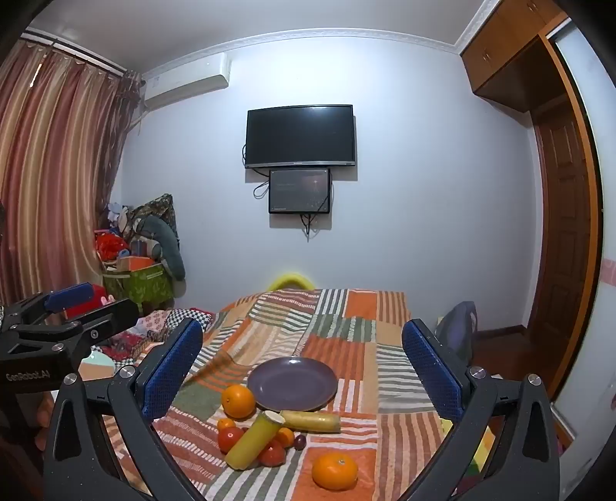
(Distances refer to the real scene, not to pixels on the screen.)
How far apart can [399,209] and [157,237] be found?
1722 mm

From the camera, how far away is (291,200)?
4.812ft

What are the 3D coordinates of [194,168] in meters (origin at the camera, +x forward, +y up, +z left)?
(1.604, 0.662, 0.812)

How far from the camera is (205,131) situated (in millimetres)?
1552

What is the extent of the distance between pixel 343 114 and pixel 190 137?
1.18 m

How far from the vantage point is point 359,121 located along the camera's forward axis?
1404 millimetres

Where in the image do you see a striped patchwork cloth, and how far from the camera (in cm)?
(347,347), 62.7 cm

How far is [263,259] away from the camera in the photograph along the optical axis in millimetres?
1631

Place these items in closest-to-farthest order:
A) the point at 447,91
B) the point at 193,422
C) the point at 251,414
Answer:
the point at 193,422
the point at 251,414
the point at 447,91

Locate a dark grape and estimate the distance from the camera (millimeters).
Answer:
(299, 441), 296 millimeters

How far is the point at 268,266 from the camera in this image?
1633 millimetres

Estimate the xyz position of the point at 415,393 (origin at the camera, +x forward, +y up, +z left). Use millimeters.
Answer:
(397, -289, -240)

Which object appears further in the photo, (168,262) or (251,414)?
(168,262)

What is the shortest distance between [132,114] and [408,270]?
2.81 meters

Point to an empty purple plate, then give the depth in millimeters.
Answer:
(292, 382), 473 millimeters

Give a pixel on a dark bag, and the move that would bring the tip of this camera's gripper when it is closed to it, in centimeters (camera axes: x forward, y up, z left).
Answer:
(458, 328), offset (111.6, -43.4, -101.9)

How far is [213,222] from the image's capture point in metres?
1.64

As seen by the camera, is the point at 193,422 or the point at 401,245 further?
the point at 401,245

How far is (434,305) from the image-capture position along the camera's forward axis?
1513 mm

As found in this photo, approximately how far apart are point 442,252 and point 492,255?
0.49 m

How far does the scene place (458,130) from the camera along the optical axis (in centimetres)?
129.4
